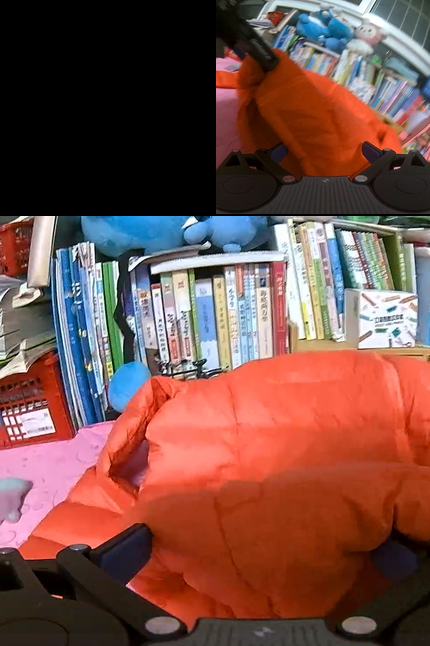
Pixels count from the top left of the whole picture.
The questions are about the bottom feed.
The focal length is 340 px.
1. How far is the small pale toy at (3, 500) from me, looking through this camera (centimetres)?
35.1
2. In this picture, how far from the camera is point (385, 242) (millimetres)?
467
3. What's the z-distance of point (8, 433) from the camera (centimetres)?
49.8
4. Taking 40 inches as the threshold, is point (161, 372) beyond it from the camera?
No.
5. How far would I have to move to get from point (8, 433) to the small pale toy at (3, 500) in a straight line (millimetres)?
191
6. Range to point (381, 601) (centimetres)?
6.1
